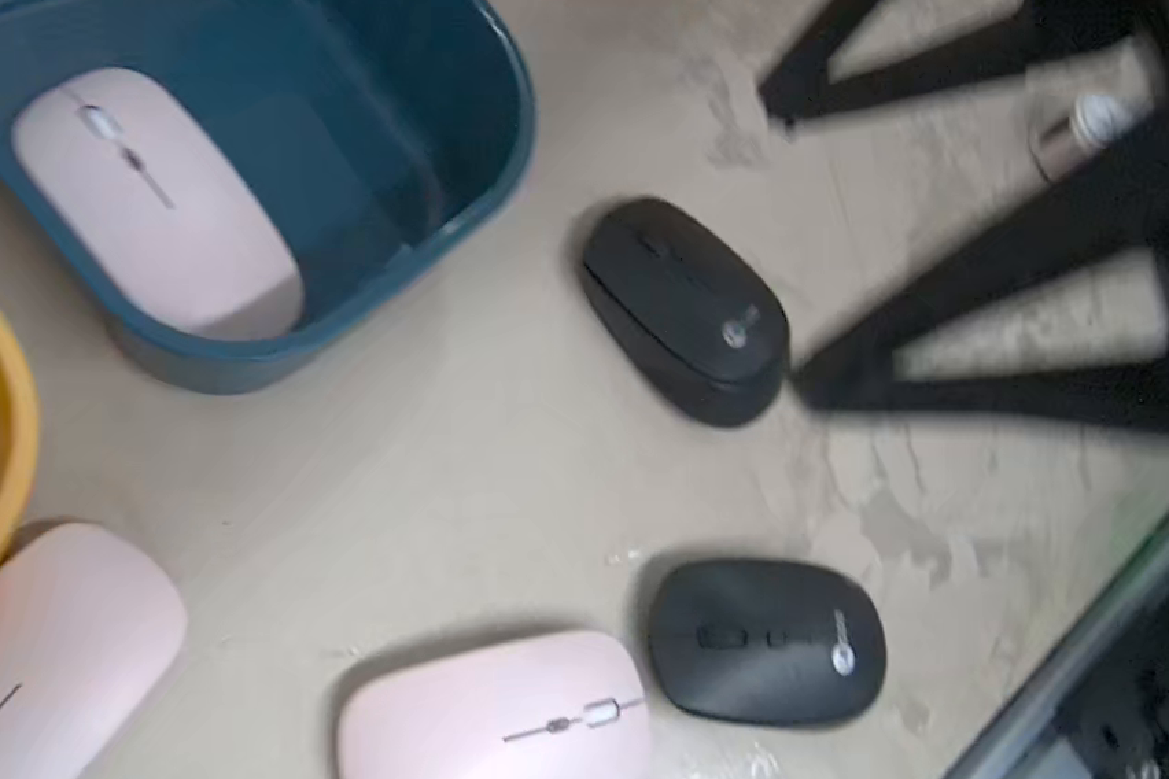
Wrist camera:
- How long is it, the black mouse at x=683, y=302 in inches? Tell me briefly.
- Around 3.7 inches, longest side.
- Planning a pinch grasp: is the black mouse at x=683, y=302 narrower than the 1 inch finger gap?
- no
- What depth does the camera see the black mouse at x=683, y=302 at in inches? Answer in a sentence.
- I'd estimate 13.9 inches.
